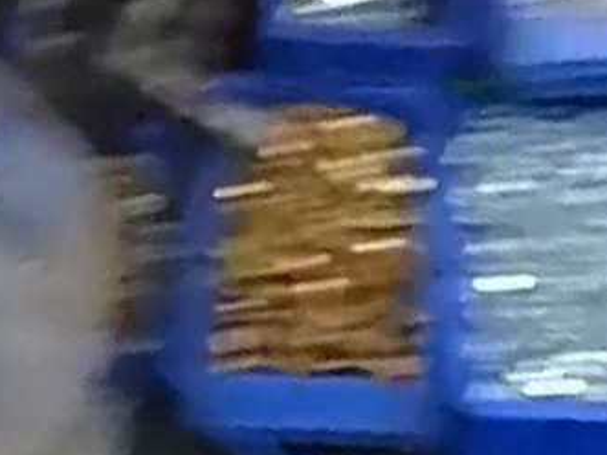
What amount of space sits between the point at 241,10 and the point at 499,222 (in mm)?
167

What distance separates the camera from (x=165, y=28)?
0.68 metres

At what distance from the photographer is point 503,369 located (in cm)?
62.2

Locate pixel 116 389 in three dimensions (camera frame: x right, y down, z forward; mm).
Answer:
(-82, 71, 635)

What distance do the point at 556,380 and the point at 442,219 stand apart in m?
0.09

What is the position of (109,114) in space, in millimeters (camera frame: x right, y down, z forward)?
(-87, -50, 648)

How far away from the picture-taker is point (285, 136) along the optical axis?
690 millimetres

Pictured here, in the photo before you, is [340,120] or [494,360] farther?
[340,120]

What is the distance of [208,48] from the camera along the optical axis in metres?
0.71

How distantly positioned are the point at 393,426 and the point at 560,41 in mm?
215

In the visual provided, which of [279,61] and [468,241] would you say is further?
[279,61]

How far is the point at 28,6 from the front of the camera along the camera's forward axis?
2.337 ft

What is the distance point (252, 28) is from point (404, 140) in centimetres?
9.5

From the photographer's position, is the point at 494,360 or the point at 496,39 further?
the point at 496,39

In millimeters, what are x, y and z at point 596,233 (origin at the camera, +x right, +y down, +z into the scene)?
(132, 3, 665)

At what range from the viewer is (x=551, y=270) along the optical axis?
2.126 ft

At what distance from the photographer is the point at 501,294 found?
25.15 inches

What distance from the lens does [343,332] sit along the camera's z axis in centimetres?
64.8

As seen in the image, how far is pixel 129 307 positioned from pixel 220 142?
91mm

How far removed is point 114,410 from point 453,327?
5.98 inches

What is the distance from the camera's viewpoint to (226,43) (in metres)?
0.71
